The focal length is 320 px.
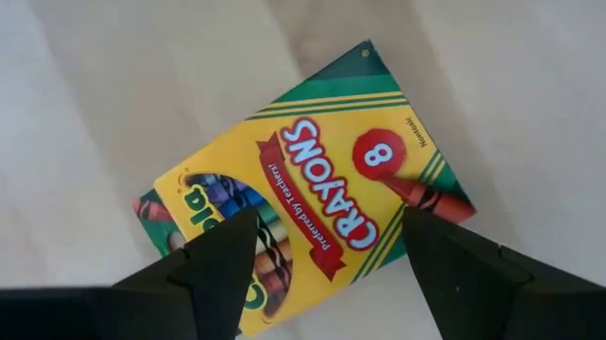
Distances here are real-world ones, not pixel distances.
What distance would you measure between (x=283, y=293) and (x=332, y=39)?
0.09 metres

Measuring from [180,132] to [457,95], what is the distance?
103mm

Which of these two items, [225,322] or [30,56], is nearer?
[225,322]

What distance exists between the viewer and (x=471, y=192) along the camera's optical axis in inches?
4.32

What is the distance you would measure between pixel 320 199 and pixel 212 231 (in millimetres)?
39

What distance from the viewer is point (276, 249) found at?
0.11 metres

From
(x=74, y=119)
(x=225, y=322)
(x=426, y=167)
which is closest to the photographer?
(x=225, y=322)

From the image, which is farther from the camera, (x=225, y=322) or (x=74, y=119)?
(x=74, y=119)

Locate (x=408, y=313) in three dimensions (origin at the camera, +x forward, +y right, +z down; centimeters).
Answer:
(11.6, 3.9, 5.3)

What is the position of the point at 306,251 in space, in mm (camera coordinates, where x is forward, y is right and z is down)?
(109, 1, 28)

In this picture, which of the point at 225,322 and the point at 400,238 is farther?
the point at 400,238

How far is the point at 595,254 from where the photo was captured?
0.347ft

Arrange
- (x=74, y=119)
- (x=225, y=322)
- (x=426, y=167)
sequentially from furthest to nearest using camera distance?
1. (x=74, y=119)
2. (x=426, y=167)
3. (x=225, y=322)

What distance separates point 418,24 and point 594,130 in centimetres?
6.8

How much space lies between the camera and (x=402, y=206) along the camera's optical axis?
104 mm

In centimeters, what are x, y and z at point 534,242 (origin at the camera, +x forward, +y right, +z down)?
(10.8, 8.0, 2.5)

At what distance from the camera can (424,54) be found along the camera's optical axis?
108mm

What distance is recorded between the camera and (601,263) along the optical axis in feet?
0.35

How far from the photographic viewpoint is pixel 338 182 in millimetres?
106

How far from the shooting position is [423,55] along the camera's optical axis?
0.11m

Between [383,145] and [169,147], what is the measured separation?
8.1cm

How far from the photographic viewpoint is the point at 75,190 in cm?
13.1

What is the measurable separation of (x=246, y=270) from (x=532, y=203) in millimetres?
98
